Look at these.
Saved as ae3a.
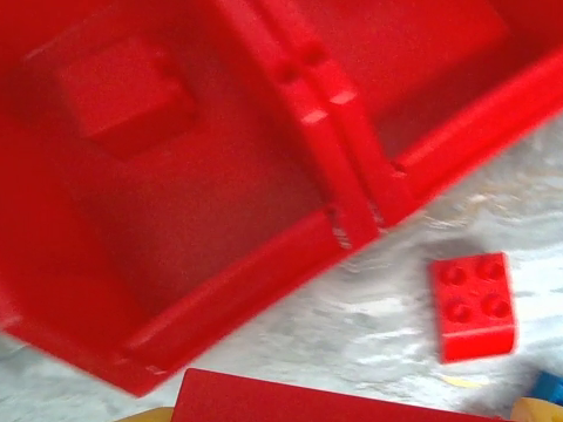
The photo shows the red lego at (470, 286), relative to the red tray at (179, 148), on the right.
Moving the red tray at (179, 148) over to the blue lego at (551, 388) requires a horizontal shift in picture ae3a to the right.
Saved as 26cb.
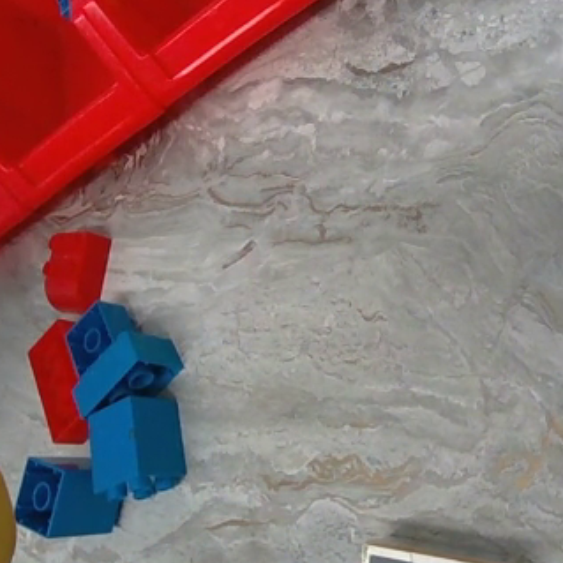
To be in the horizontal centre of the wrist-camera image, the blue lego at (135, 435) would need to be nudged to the right.
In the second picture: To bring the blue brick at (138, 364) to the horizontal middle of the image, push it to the right.
